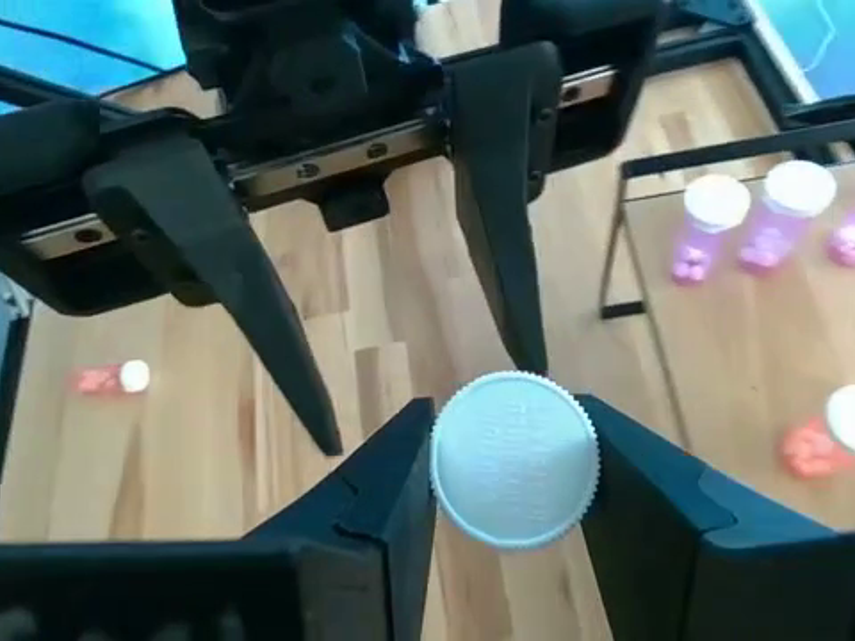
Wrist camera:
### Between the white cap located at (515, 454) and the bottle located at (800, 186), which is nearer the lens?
the white cap

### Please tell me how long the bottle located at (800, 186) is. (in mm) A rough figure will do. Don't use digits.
sixty-one millimetres

